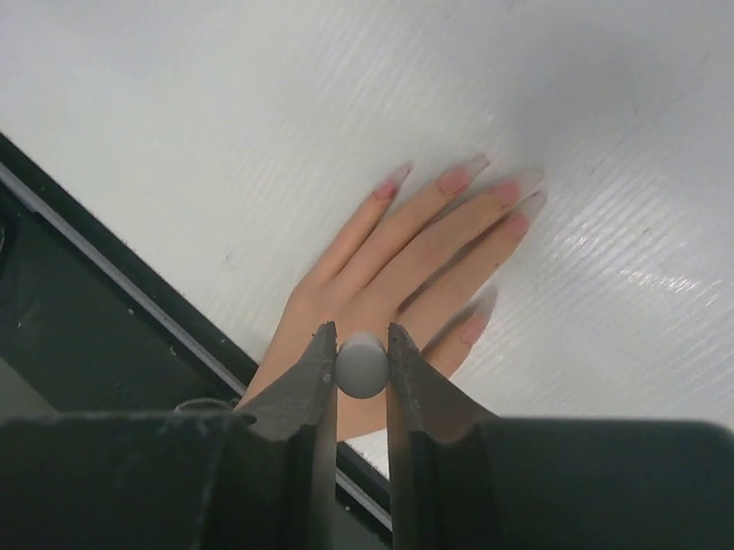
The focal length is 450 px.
The estimated depth of point x=393, y=217 from the camera is 205 millimeters.
The camera is separated from point x=209, y=32 by 222 millimeters.
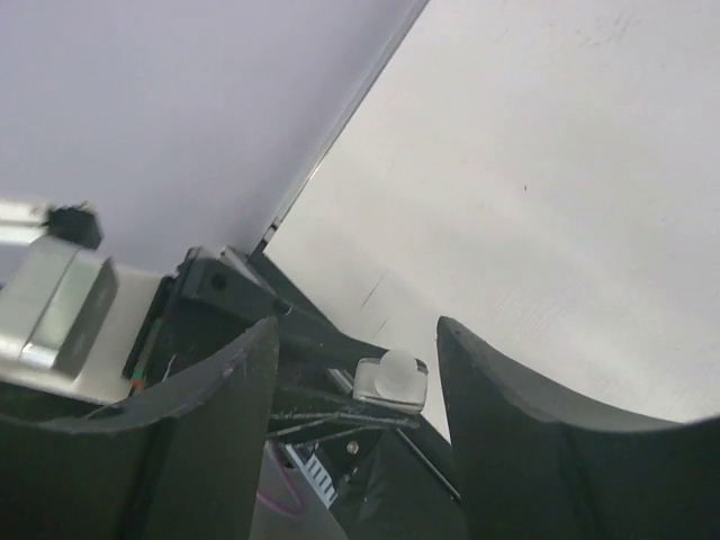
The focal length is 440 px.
The estimated depth of point x=578, y=266 from the camera is 440 millimeters.
The camera is separated from point x=475, y=389 by 97 millimeters.
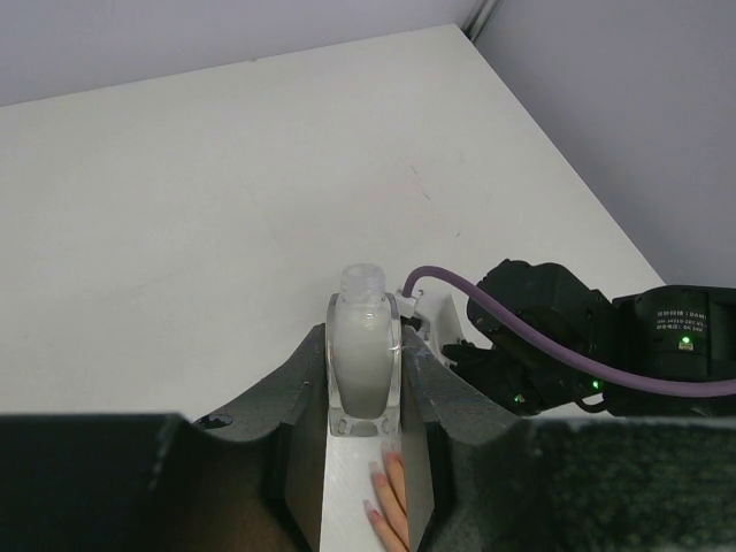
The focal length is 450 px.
The estimated depth of point x=5, y=324 from the camera is 402 millimeters.
The camera is separated from point x=220, y=273 by 484 millimeters.
